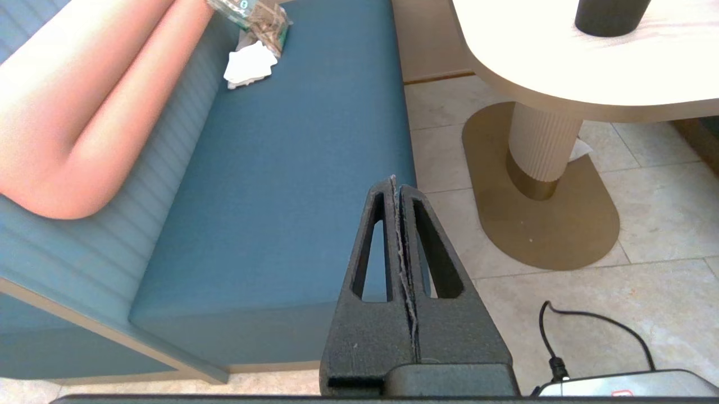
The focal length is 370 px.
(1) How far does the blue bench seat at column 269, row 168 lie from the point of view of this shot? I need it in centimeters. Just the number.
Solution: 77.1
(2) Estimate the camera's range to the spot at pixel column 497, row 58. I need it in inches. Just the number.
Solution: 15.5
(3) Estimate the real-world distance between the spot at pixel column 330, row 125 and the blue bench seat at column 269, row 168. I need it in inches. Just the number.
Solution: 6.5
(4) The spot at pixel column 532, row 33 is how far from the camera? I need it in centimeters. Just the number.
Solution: 41.2
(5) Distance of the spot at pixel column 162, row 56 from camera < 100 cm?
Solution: yes
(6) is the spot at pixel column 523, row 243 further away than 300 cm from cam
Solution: no
